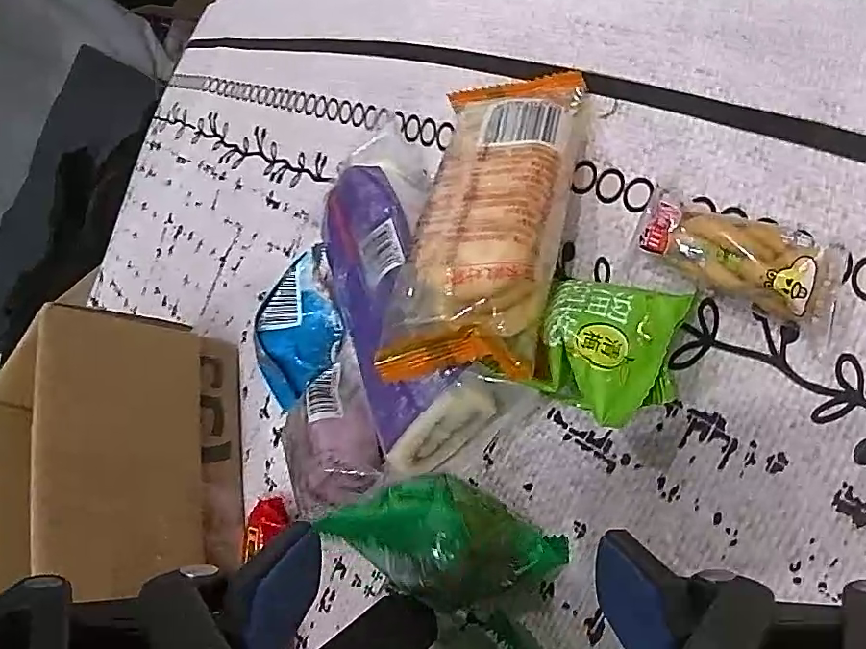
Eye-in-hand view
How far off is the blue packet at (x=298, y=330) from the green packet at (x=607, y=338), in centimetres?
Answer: 13.5
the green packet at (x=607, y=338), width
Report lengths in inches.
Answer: 1.3
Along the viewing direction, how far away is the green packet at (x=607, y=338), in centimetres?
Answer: 17.4
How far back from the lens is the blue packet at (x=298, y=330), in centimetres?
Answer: 26.8
